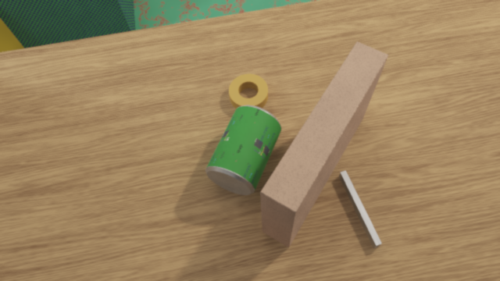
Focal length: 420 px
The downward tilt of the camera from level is 63 degrees.
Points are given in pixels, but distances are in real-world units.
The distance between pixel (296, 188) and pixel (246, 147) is 0.139 meters.
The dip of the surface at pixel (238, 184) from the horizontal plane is 89 degrees.
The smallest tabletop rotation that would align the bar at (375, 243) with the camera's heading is 15 degrees.
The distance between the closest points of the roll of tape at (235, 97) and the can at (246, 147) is 0.022 meters.
